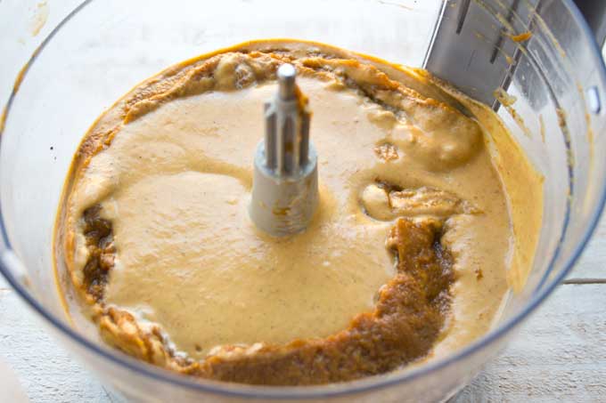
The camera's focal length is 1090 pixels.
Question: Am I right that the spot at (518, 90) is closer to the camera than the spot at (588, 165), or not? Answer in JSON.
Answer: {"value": false}

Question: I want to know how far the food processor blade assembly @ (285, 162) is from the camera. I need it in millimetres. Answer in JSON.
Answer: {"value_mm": 409}

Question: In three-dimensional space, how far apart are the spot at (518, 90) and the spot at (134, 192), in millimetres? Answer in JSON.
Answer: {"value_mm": 176}

